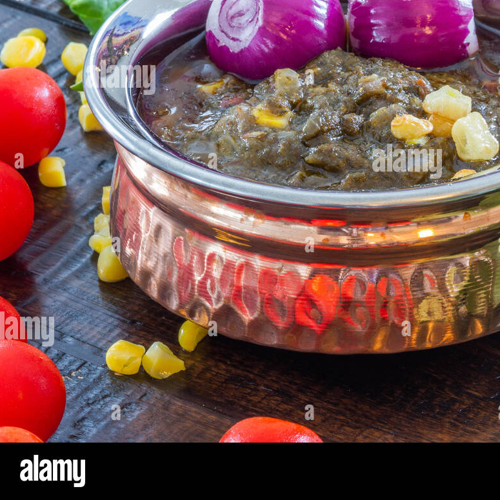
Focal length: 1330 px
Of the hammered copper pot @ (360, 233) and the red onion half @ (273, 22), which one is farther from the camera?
the red onion half
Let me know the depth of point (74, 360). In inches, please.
13.5 inches
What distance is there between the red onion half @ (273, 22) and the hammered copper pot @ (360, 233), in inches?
3.3 inches
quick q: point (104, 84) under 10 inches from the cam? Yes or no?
no
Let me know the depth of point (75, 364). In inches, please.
13.4 inches
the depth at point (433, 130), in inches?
13.6 inches
